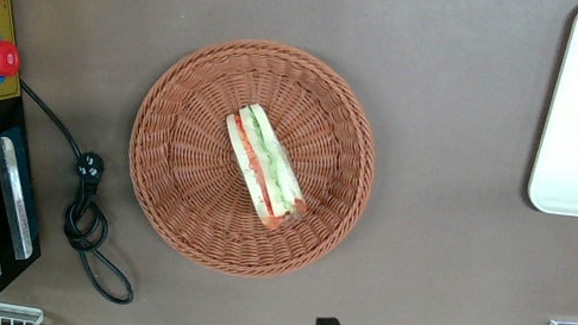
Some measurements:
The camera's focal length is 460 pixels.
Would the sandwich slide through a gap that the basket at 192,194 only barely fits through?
yes
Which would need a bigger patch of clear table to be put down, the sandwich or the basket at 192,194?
the basket
